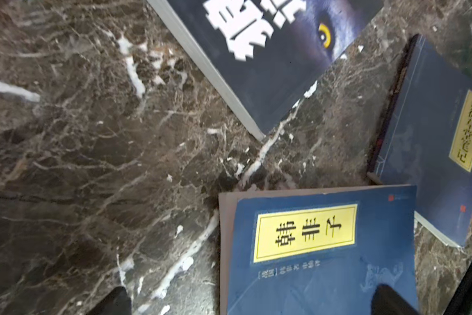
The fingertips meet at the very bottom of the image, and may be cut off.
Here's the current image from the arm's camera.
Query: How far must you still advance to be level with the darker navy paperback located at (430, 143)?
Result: 20.0cm.
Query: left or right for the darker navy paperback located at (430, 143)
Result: Right.
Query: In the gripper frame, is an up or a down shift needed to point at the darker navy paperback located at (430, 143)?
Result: Down.
